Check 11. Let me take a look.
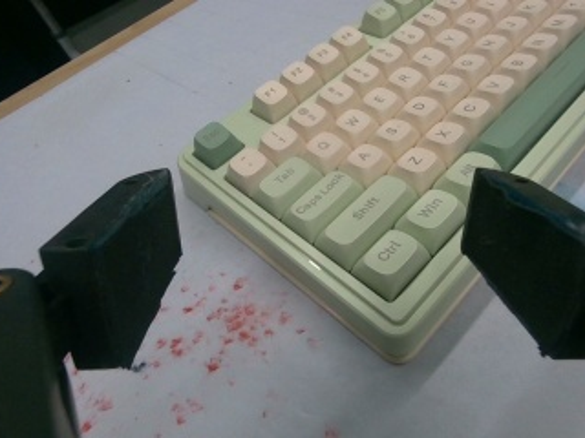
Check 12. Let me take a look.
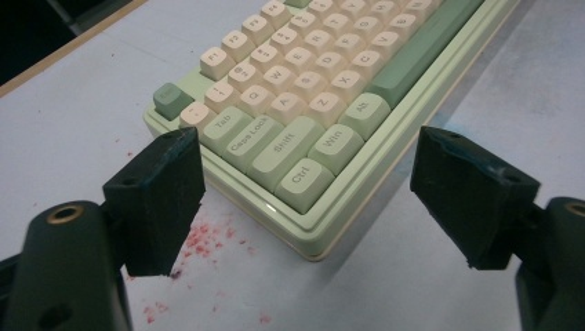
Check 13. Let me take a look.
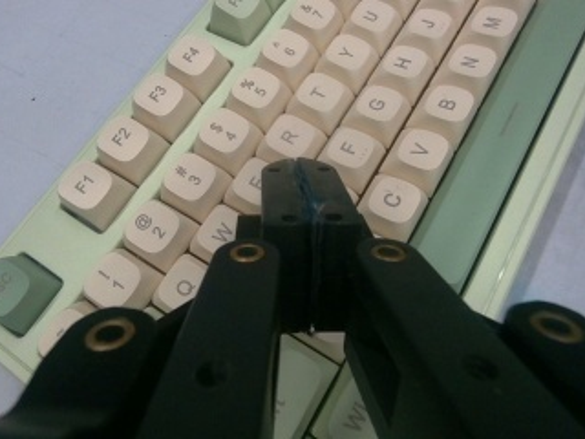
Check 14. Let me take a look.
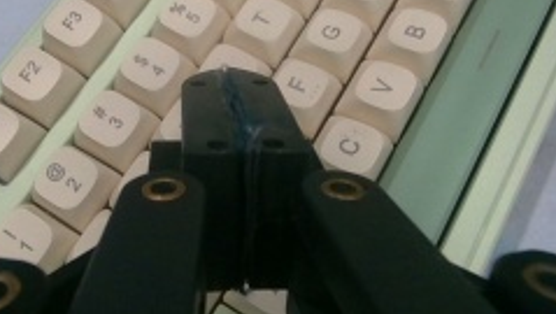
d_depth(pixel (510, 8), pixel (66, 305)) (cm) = 8
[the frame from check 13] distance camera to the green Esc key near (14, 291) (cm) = 11
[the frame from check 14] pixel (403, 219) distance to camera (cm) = 8
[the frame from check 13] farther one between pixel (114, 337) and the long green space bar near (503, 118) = long green space bar near (503, 118)
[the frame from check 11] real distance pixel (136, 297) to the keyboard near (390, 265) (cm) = 8
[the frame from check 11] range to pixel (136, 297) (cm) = 8
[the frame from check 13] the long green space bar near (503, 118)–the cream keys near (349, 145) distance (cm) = 5
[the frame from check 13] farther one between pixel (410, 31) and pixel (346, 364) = pixel (410, 31)
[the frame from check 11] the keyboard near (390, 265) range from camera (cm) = 13
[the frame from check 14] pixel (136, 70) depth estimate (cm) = 13
